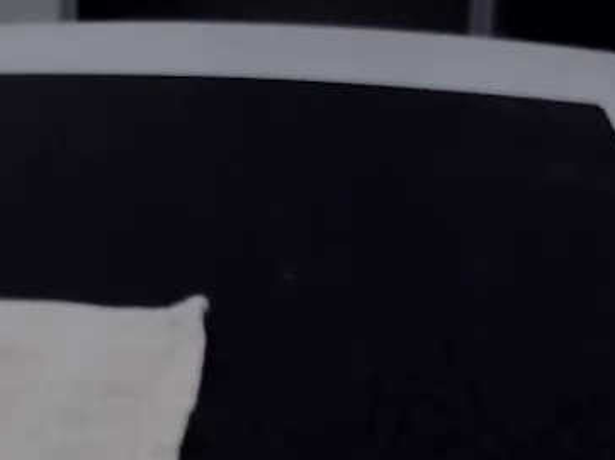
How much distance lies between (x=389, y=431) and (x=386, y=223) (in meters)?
0.213

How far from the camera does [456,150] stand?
0.729 m

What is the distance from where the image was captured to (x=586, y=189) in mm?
673

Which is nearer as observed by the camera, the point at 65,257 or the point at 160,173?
the point at 65,257

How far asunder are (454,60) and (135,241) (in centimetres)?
53.5

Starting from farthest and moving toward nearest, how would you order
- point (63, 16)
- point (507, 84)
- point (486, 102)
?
point (63, 16)
point (507, 84)
point (486, 102)

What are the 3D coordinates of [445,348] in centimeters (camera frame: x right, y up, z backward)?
(7.1, -6.1, -47.9)

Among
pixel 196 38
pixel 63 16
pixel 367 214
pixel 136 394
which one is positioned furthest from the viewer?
pixel 63 16

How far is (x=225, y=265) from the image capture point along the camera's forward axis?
550 millimetres

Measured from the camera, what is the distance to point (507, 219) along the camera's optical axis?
0.620 m

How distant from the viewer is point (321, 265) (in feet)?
1.817

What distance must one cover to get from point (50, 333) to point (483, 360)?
226mm

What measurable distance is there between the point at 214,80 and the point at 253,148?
173 mm

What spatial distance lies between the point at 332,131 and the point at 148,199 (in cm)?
18.6

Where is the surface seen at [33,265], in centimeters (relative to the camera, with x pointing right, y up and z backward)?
(-16.4, -2.0, -54.4)

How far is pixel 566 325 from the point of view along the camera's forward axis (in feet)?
1.653

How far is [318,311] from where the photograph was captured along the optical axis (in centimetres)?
50.8

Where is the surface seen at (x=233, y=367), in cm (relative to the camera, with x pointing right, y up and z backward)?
(-3.6, -6.7, -45.8)

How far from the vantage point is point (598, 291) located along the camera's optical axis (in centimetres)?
54.0

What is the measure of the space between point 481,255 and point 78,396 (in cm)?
26.6

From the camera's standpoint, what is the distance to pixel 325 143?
72.8cm

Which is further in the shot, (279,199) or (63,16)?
(63,16)
